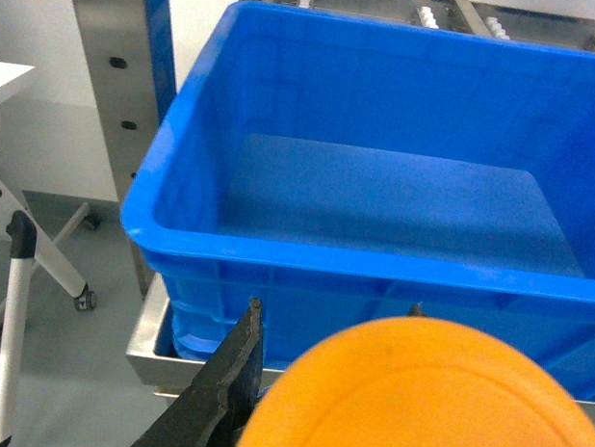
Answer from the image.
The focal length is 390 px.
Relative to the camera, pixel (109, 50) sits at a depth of 276 mm.
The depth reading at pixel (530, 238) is 444 mm.
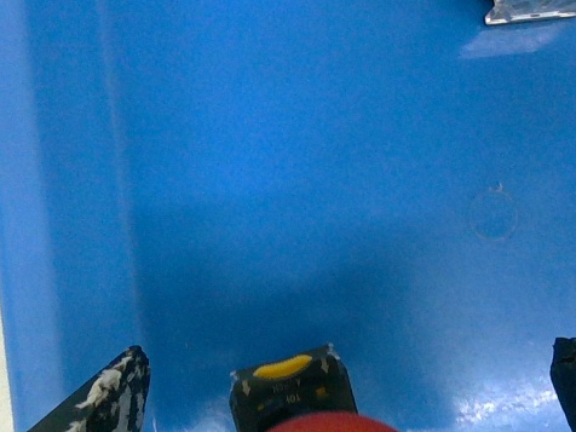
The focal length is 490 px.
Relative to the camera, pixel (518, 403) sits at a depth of 140 mm.
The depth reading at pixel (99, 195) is 140 mm.
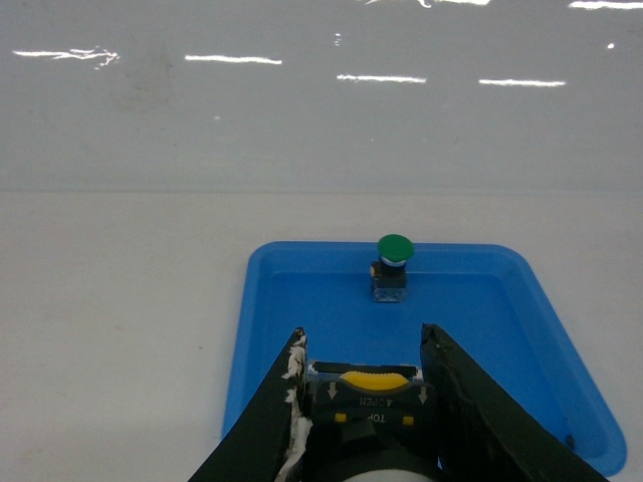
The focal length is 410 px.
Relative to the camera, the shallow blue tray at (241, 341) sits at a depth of 379 mm.
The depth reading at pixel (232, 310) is 444 mm.
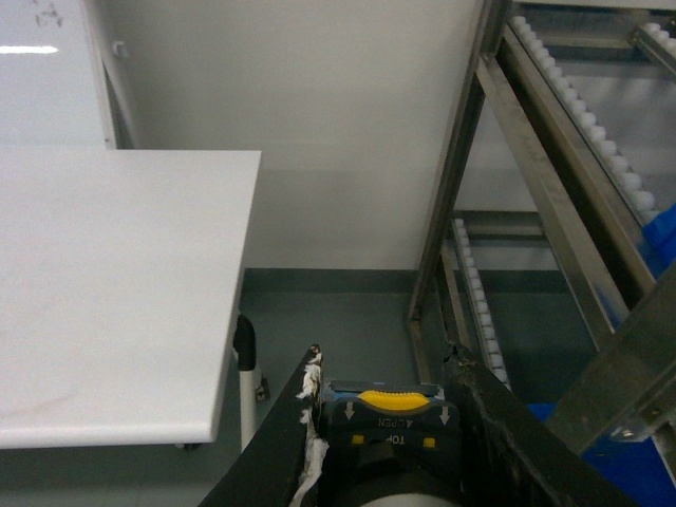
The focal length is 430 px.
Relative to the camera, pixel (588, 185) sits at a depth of 547 mm.
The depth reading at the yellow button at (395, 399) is 83 mm.
